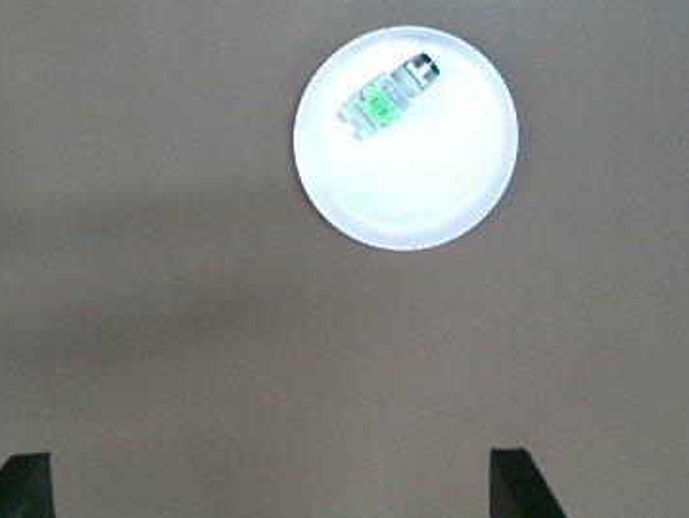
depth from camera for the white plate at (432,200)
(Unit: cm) Relative to the camera, the white plate at (432,200) sits at a depth of 63.2 cm.
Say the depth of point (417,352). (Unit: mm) The camera is separated from point (417,352) by 668 mm.
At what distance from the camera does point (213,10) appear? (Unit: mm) Relative to the camera, point (213,10) sits at a depth of 590 mm.
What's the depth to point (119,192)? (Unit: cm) From the viewpoint of this photo, point (119,192) is 62.4 cm away.
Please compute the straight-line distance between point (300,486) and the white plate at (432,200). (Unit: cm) The distance from point (300,486) to the white plate at (432,200) is 28.9 cm.
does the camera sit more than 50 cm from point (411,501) yep
